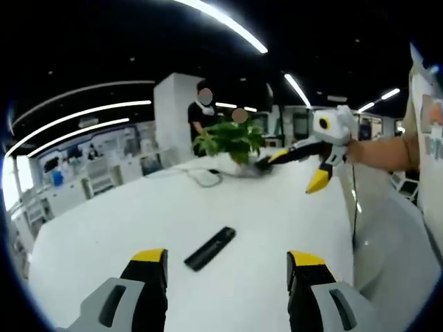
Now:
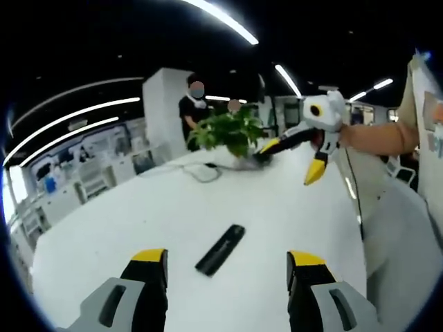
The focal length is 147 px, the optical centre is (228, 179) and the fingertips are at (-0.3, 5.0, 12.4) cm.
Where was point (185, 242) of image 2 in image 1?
[179, 240]
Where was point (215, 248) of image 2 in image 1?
[205, 247]
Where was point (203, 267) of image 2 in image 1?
[191, 262]
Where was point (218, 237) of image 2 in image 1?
[209, 237]
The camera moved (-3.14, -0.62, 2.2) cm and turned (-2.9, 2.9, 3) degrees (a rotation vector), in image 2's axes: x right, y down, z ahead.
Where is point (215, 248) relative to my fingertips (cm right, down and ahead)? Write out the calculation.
Match in image 1: (205, 247)
Lens distortion: small
With the camera's turn undone = (205, 247) rotated by (2.9, -2.9, -3) degrees = (201, 240)
Disparity in x = 201 - 215 = -14 px
Pixels from centre = 201 - 228 = -27 px
Depth = (focal length * move right - pixels from centre * move ahead) / disparity = (147 * (-3.14) - (-27) * 2.2) / (-14) = (-461.58 - (-59.4)) / (-14) = -402.18 / (-14) = 28.7 cm
Right of the camera ≈ -2.8 cm
Down from the camera ≈ 14.7 cm
Offset = (right, down, depth) - fingertips = (-2.8, 14.7, 28.7) - (-0.3, 5.0, 12.4) = (-2.5, 9.7, 16.3) cm
Between the fingers? no
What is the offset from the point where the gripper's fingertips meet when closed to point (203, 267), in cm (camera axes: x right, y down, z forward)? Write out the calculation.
Match in image 1: (191, 262)
Lens distortion: large, but it mostly cancels out here
With the camera's turn undone = (191, 262) rotated by (2.9, -2.9, -3) degrees = (188, 255)
Disparity in x = 188 - 203 = -15 px
Pixels from centre = 188 - 228 = -40 px
Depth = (focal length * move right - pixels from centre * move ahead) / disparity = (147 * (-3.14) - (-40) * 2.2) / (-15) = (-461.58 - (-88)) / (-15) = -373.58 / (-15) = 24.9 cm
Right of the camera ≈ -5.0 cm
Down from the camera ≈ 17.4 cm
Offset = (right, down, depth) - fingertips = (-5.0, 17.4, 24.9) - (-0.3, 5.0, 12.4) = (-4.7, 12.4, 12.5) cm
Between the fingers? no
